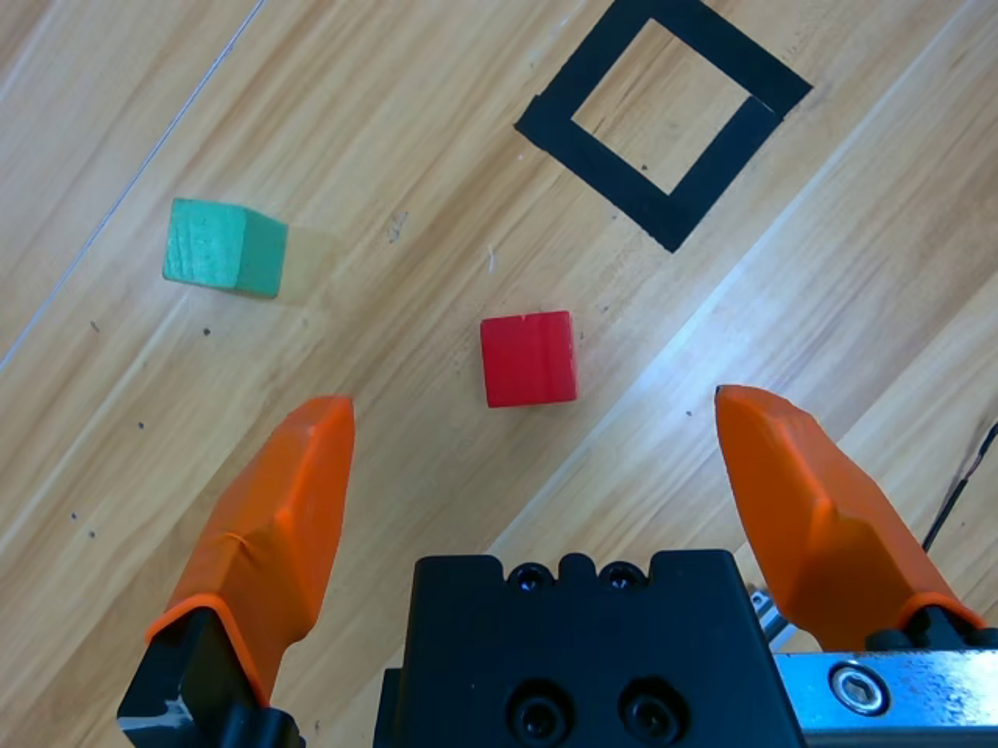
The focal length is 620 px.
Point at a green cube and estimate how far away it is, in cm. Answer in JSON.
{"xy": [226, 248], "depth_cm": 29.1}
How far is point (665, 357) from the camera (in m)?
0.302
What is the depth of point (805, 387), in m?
0.293
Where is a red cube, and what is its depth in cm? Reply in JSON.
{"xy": [529, 359], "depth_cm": 27.1}
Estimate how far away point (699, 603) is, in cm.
7.4
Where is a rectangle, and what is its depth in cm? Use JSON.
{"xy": [601, 186], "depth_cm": 30.5}
